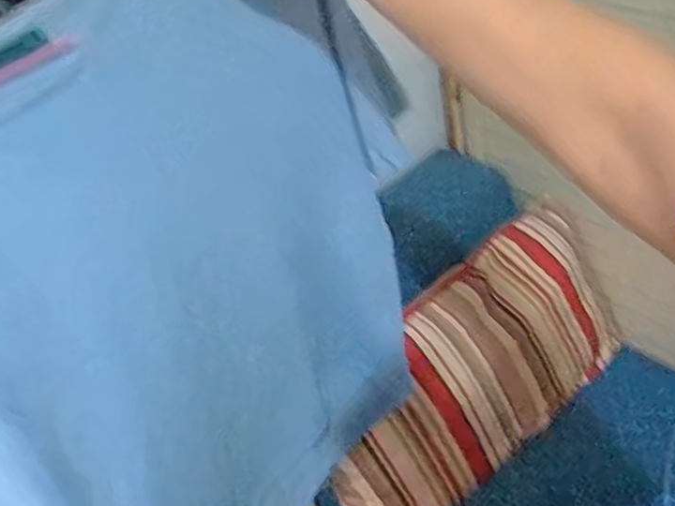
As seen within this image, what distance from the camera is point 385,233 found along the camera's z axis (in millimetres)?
693

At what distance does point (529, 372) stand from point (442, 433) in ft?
0.650

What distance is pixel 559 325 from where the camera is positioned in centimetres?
116.0

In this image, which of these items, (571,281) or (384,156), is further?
(571,281)

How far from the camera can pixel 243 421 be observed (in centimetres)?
62.1

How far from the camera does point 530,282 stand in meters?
1.140

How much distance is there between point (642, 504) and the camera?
1.016 metres

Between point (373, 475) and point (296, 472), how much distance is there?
296 millimetres

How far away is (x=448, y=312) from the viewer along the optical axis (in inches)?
41.61

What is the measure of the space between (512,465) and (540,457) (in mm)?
55

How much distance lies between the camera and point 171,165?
522 mm

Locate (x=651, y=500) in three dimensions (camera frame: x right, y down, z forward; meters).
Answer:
(0.532, 0.425, 1.014)

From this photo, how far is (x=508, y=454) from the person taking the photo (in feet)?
3.711

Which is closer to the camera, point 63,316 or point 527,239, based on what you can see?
point 63,316

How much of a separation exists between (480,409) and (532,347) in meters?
0.152

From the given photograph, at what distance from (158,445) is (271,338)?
0.460ft

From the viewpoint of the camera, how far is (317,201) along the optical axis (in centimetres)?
60.6

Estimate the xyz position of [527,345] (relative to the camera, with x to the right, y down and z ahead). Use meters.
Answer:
(0.348, 0.170, 1.122)

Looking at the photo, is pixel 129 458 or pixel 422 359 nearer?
pixel 129 458

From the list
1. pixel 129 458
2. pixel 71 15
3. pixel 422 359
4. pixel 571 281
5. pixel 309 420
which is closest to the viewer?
pixel 71 15

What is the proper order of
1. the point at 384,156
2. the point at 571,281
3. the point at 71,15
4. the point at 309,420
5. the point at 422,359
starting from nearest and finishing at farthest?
the point at 71,15, the point at 384,156, the point at 309,420, the point at 422,359, the point at 571,281

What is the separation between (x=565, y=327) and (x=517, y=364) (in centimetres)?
14.5

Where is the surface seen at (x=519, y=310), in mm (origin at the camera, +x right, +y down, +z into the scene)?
(333, 106, 1119)
